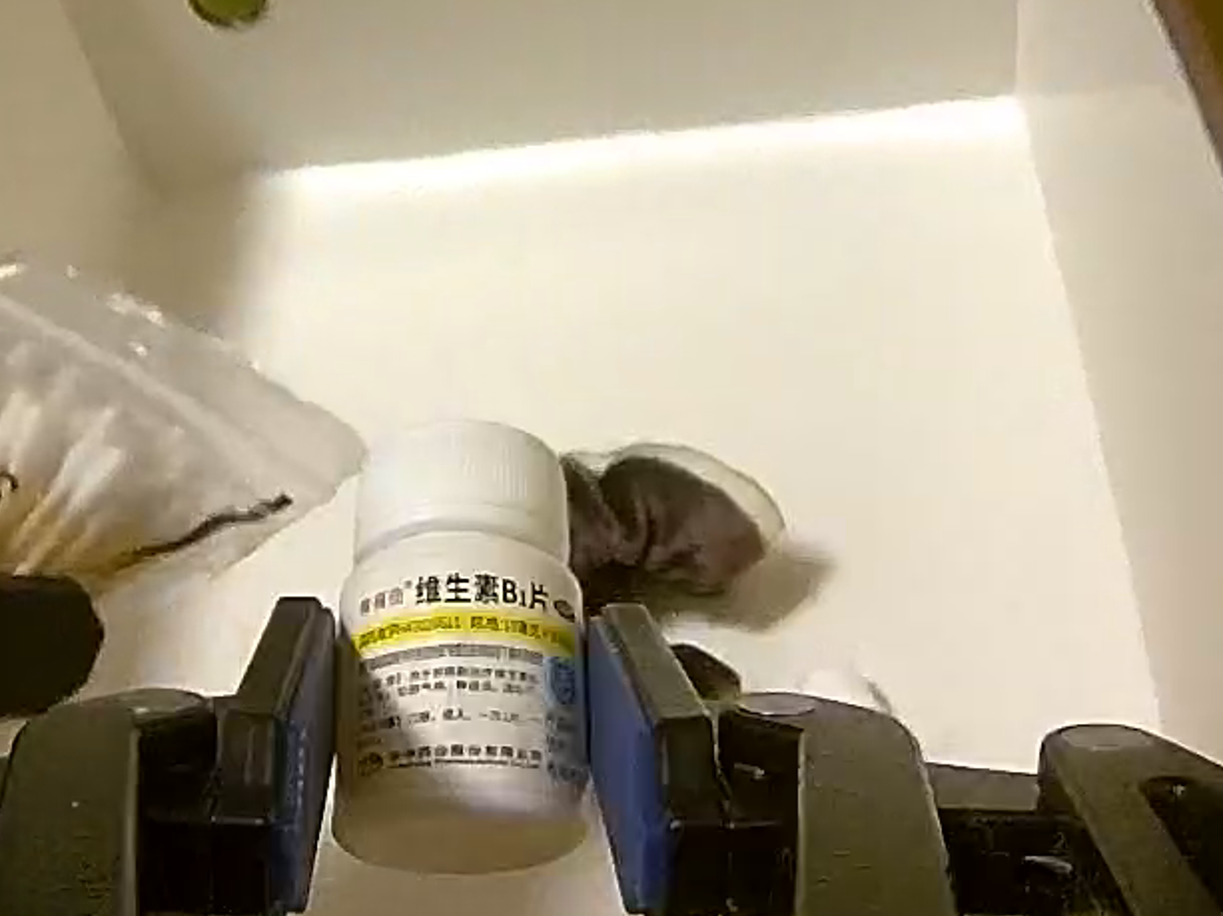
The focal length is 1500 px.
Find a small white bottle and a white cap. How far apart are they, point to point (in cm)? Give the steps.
Small white bottle: pixel (457, 597), depth ≈ 11.7 cm
White cap: pixel (445, 471), depth ≈ 12.7 cm
Gap in the image plane ≈ 0.9 cm
Depth gap = 12.7 - 11.7 = 1.0 cm
Distance = sqrt(gap in the image plane^2 + depth gap^2) = sqrt(0.9^2 + 1.0^2) = 1.3 cm
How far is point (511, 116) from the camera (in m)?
0.383
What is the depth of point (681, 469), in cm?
26.8
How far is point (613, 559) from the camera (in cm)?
26.9
